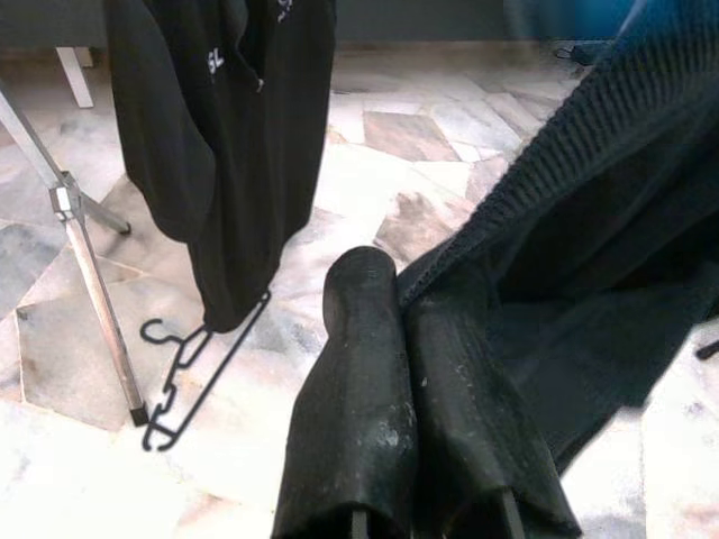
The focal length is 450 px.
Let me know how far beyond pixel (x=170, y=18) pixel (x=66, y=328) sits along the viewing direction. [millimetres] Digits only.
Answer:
425
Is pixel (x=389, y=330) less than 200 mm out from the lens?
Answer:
Yes.
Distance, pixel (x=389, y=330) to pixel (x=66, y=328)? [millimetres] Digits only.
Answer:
899
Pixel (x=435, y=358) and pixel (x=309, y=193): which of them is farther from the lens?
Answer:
pixel (x=309, y=193)
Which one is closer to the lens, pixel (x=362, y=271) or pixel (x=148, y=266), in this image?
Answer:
pixel (x=362, y=271)
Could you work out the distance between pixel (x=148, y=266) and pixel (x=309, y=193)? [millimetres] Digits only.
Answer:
354
